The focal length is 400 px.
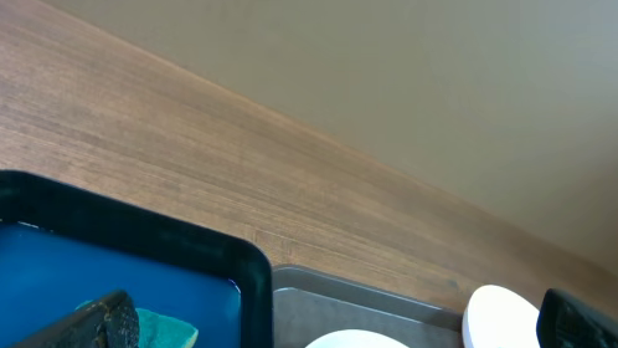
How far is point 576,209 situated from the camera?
31.32 inches

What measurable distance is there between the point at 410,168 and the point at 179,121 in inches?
16.04

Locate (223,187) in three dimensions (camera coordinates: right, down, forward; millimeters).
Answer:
(-85, 13, 415)

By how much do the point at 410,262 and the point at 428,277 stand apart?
0.028 m

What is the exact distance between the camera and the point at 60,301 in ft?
0.805

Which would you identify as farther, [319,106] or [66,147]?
[319,106]

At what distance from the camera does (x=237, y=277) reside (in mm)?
309

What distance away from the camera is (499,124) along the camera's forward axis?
2.187ft

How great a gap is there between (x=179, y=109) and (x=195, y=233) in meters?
0.239

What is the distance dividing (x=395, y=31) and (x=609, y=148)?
19.33 inches

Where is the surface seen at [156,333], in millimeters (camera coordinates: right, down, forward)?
(-82, 87, 225)

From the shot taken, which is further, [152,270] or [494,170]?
[494,170]

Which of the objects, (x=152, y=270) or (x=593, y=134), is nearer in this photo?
(x=152, y=270)

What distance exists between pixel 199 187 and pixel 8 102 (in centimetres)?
17.1

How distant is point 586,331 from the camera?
2.87 inches

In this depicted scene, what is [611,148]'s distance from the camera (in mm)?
713

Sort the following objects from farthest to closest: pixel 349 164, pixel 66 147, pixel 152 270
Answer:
pixel 349 164 > pixel 66 147 > pixel 152 270

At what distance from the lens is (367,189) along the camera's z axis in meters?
0.580

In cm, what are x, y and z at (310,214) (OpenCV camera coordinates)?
(0.3, 4.5, 45.6)

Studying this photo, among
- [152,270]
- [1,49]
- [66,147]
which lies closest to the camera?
[152,270]

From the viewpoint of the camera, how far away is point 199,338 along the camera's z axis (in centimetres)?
26.8

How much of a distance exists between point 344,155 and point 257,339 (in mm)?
398

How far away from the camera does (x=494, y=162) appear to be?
0.711 meters
